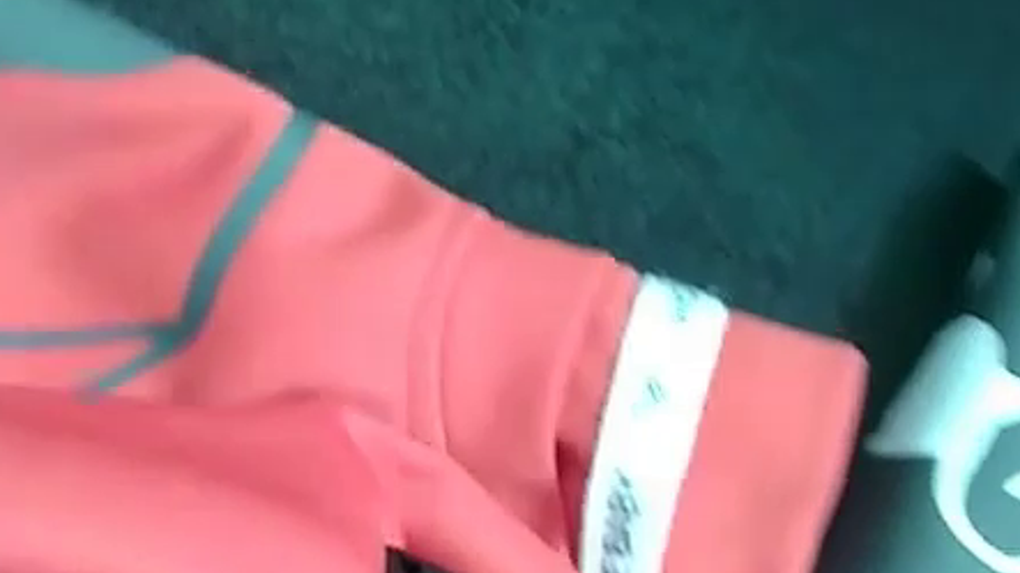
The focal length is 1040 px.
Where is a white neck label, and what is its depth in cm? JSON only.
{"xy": [650, 442], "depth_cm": 14.1}
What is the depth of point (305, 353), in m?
0.136
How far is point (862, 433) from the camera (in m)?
0.156
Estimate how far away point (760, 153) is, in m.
0.157
